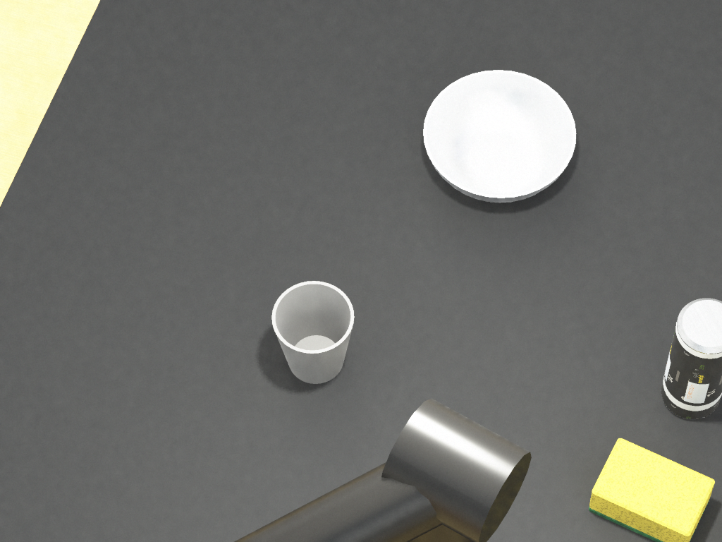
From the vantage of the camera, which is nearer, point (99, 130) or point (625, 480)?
point (625, 480)

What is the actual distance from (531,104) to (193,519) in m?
0.517

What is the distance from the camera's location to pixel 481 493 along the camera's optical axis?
4.337 ft

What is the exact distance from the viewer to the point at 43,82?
305.6cm

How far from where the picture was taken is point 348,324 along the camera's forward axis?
1.883m

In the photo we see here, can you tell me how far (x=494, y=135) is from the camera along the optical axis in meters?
2.052

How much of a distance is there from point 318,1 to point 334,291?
382 millimetres

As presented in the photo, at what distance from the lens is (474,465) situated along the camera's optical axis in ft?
4.353

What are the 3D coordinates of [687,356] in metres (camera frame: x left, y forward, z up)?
(-0.275, 1.810, -0.072)

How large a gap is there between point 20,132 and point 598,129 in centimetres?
119.0

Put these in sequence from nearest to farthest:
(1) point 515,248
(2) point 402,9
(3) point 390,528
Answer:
(3) point 390,528, (1) point 515,248, (2) point 402,9

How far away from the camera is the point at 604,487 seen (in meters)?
1.829

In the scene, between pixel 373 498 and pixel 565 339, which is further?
pixel 565 339

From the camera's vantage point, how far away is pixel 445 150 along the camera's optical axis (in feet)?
6.670

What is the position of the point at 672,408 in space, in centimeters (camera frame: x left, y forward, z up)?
(-27.5, 189.8, -12.1)

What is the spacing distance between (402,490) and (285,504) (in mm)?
543

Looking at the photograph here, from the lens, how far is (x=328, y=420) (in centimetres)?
190.9
